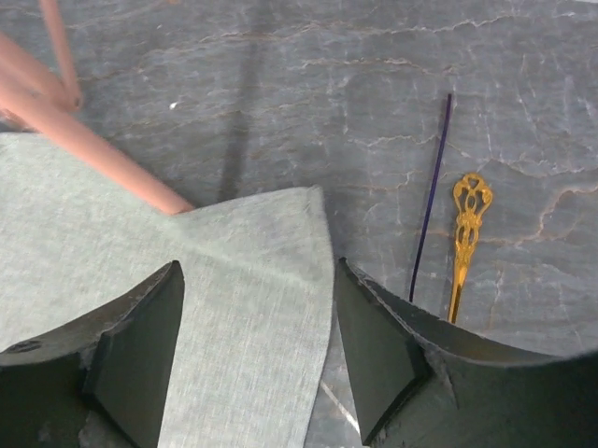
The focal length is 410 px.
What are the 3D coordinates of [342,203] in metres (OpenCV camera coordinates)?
(0.029, -0.015, 0.285)

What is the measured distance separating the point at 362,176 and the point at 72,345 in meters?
0.240

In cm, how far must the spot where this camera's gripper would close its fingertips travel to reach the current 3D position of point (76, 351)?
8.6

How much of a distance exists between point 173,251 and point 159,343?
178 mm

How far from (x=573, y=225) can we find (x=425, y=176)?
3.93 inches

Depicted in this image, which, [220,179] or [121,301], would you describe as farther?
[220,179]

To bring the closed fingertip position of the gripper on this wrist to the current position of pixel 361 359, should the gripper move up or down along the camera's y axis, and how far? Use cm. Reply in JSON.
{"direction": "down", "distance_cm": 2.1}

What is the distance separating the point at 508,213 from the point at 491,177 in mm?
26

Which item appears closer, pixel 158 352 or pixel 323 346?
pixel 158 352

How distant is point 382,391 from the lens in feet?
0.313

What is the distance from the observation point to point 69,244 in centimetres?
28.4

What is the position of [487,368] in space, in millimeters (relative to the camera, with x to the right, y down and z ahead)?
(23, 18, 53)

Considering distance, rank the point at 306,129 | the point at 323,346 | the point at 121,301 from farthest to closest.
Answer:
the point at 306,129 > the point at 323,346 > the point at 121,301

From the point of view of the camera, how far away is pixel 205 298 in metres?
0.277

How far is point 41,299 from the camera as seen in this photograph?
0.279m

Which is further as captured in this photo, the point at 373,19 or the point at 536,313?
the point at 373,19

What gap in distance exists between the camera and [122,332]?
0.082 metres

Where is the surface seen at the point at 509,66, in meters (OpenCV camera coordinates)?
(0.148, -0.111, 0.298)

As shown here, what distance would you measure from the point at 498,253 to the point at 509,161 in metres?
0.064

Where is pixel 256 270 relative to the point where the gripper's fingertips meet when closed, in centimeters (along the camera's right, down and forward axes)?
(-1.5, 1.5, 13.1)

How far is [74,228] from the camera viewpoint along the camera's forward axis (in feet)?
0.937

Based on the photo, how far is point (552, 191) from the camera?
0.285m

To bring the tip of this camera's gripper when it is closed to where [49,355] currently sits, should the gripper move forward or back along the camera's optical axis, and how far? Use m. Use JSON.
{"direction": "back", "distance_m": 0.086}

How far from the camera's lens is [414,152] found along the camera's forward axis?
0.951ft

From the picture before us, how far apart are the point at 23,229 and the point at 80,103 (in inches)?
4.17

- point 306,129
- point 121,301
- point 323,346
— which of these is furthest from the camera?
point 306,129

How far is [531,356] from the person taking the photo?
0.244 ft
